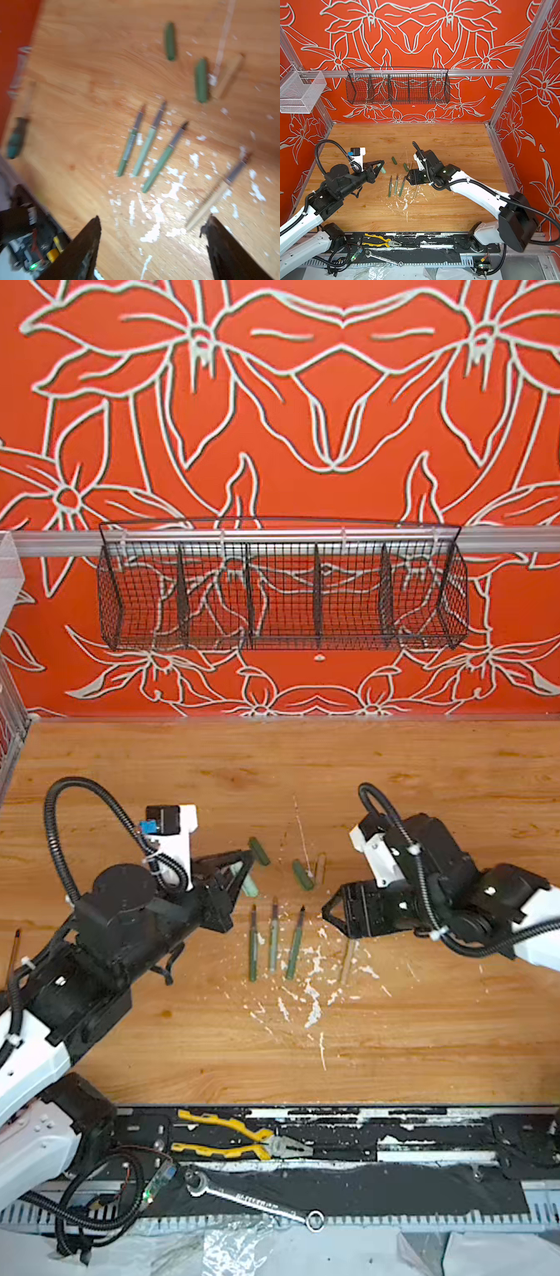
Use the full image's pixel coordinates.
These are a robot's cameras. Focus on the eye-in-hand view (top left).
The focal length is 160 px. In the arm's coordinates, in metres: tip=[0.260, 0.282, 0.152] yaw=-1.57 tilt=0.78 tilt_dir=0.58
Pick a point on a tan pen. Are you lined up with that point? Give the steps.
Tan pen: at (218, 191)
Spot straight below the gripper: (202, 192)
Error right in the picture ≈ 0.020 m
Error up in the picture ≈ 0.003 m
Picture right, in the arm's axes = (cos(yaw), sin(yaw)) = (cos(-1.57), sin(-1.57)) = (0.001, -1.000)
Picture up, in the arm's axes = (-sin(yaw), cos(yaw)) = (1.000, 0.001)
Move = error right × picture right + error up × picture up = 0.020 × (0.001, -1.000) + 0.003 × (1.000, 0.001) = (0.003, -0.020) m
Goal = tip + move = (0.260, 0.282) + (0.003, -0.020) = (0.263, 0.262) m
Length of the move = √(0.003² + (-0.020)²) = 0.02022 m
Lined up (within 0.02 m)? 0.02022 ≥ 0.02, so no
